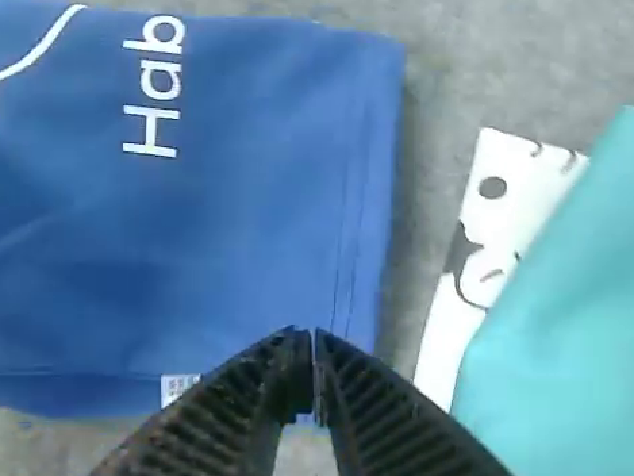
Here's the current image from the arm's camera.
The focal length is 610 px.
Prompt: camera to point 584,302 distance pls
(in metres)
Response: About 0.207 metres.

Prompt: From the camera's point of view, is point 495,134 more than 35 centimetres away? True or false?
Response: False.

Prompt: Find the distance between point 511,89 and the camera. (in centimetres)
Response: About 23.9 centimetres.

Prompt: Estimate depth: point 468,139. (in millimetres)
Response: About 241 millimetres.

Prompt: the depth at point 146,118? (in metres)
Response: About 0.217 metres.

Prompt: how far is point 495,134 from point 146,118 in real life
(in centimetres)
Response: About 12.8 centimetres.

